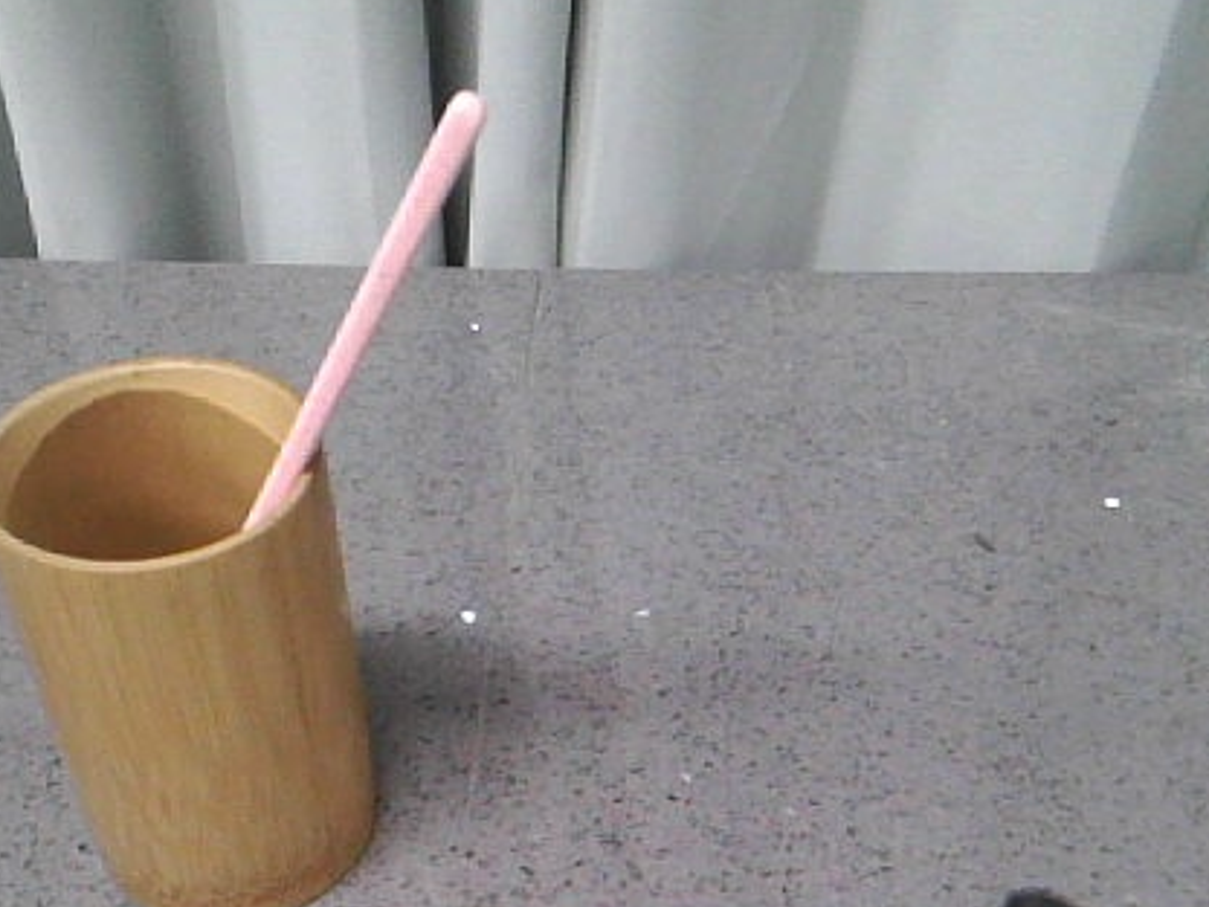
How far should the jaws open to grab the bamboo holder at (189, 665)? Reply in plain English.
The real width of the bamboo holder at (189, 665) is roughly 7.3 cm.

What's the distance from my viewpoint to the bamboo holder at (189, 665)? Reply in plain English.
The bamboo holder at (189, 665) sits 31.3 cm from the camera.

